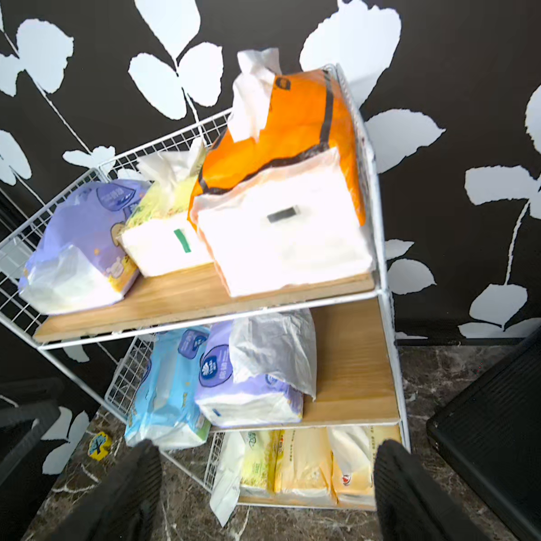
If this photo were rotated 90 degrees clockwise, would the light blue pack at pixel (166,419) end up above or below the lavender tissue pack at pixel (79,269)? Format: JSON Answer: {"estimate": "below"}
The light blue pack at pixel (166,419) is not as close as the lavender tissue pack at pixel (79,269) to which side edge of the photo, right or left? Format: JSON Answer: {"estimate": "left"}
